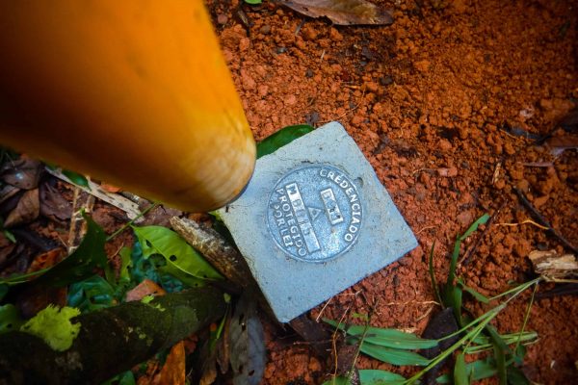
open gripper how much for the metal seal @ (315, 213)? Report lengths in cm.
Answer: About 5.9 centimeters across.
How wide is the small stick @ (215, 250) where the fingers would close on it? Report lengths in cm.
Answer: It measures about 1.7 centimeters.
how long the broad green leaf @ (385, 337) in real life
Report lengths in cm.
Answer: Around 7.0 centimeters, longest side.
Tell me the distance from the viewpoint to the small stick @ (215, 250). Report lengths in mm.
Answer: I'd estimate 318 millimeters.
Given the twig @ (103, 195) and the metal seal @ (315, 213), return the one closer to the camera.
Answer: Pretty sure it's the metal seal.
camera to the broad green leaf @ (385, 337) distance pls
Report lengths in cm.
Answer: 31.6 centimeters, roughly.
